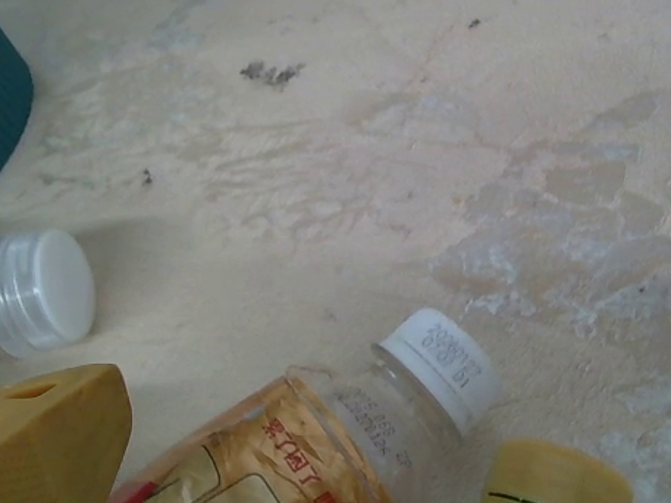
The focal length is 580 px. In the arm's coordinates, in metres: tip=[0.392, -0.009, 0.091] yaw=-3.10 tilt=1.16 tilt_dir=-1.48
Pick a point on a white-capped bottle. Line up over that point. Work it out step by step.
White-capped bottle: pixel (438, 373)
Going straight down, the gripper lands at: (441, 463)
Error right in the picture ≈ 0.001 m
Error up in the picture ≈ 0.017 m
Picture right, in the arm's axes = (cos(yaw), sin(yaw)) = (cos(-3.10), sin(-3.10)) = (-0.999, -0.042)
Picture up, in the arm's axes = (-sin(yaw), cos(yaw)) = (0.042, -0.999)
Move = error right × picture right + error up × picture up = 0.001 × (-0.999, -0.042) + 0.017 × (0.042, -0.999) = (0.000, -0.017) m
New position = tip + move = (0.392, -0.009) + (0.000, -0.017) = (0.392, -0.026) m
Length of the move = √(0.000² + (-0.017)²) = 0.017 m
Lined up to begin with (within 0.02 m)? 0.017 < 0.02, so yes
